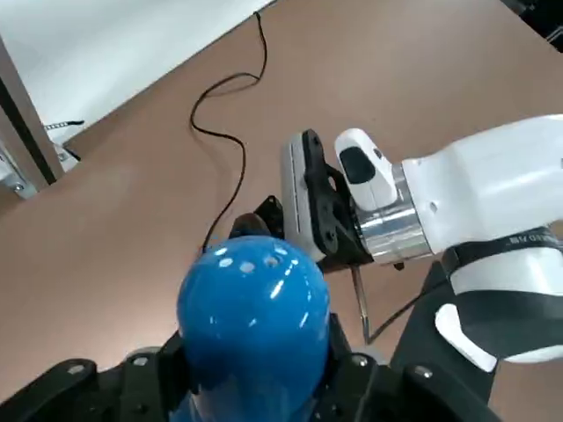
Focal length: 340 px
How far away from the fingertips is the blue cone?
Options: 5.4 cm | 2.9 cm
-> 5.4 cm
